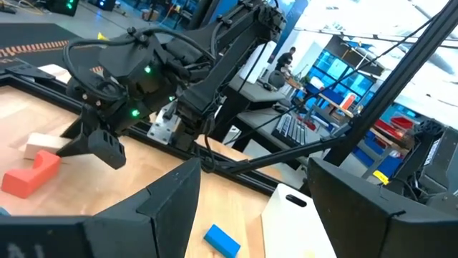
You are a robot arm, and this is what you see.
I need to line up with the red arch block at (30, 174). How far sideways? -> Left: 26.6 cm
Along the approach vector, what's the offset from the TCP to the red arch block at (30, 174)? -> Approximately 15.8 cm
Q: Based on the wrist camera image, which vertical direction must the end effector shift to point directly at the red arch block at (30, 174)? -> Down
